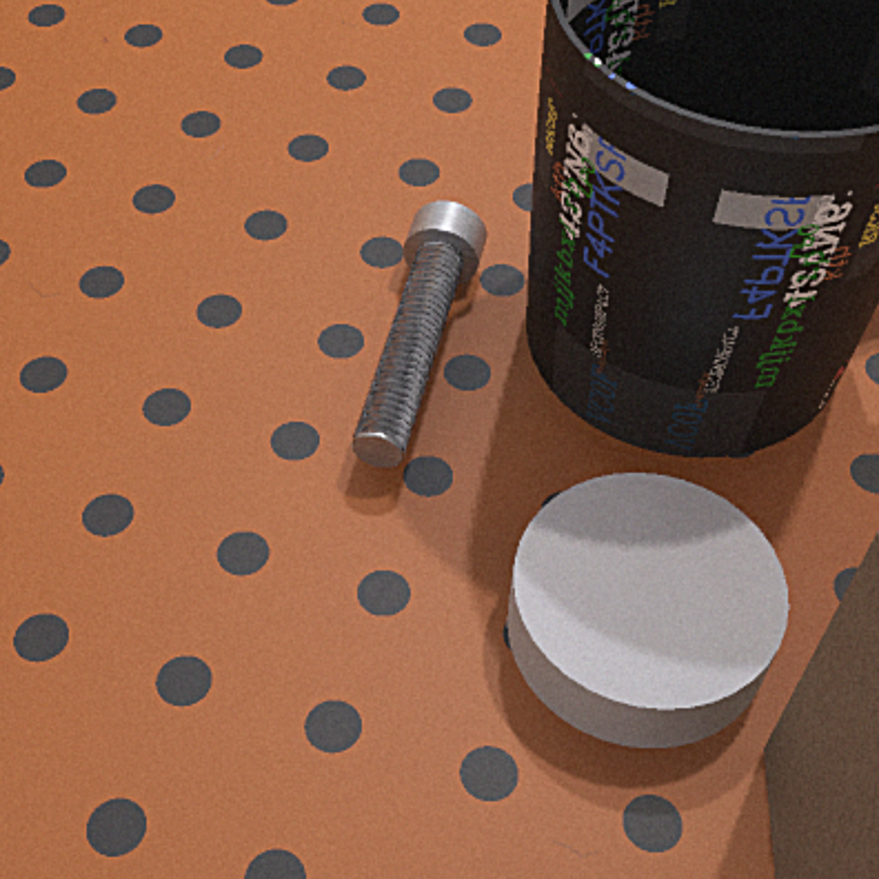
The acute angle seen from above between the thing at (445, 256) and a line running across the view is 77 deg.
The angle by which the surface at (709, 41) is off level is 88 deg.
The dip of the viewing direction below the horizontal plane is 53 deg.
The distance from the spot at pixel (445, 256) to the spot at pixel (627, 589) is 9.8cm.
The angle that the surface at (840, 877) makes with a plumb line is 0 deg.
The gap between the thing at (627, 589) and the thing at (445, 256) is 3.3cm.
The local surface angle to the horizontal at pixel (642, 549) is 0 deg.
